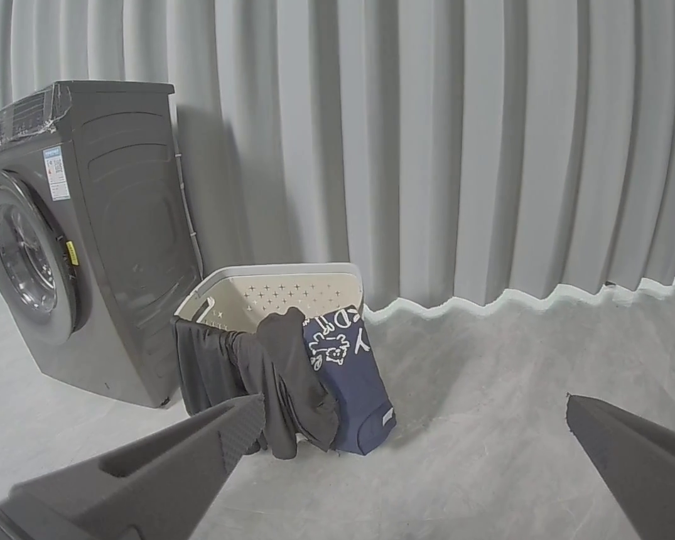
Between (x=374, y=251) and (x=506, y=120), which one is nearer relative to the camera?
(x=506, y=120)

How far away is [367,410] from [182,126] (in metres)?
1.012

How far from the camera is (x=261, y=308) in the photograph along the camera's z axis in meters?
0.879

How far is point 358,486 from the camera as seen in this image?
634mm

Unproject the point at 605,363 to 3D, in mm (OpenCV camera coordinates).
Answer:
(789, 312, 767)

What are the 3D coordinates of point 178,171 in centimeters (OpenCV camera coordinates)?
(-49.4, -28.7, 94.6)

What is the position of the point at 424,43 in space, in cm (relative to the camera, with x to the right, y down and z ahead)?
(23.1, -66.8, 80.0)

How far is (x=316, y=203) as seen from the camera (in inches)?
41.79

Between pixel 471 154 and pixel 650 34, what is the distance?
2.673 feet

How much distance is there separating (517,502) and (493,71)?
43.90 inches

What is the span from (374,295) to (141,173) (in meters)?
0.817

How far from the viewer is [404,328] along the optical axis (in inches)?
43.97

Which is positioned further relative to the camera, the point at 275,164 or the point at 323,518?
the point at 275,164

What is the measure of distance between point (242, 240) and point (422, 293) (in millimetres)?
680

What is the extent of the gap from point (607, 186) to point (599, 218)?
0.123 meters

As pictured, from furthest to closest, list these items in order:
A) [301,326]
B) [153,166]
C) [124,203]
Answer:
[153,166], [124,203], [301,326]

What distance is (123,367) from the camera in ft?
2.639

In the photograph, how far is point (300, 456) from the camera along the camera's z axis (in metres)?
0.720

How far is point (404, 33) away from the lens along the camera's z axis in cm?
83.3

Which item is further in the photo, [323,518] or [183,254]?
[183,254]

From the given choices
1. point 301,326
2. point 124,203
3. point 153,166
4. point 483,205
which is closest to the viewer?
point 301,326

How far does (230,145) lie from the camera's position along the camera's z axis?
1071mm

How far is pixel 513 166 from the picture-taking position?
3.052ft
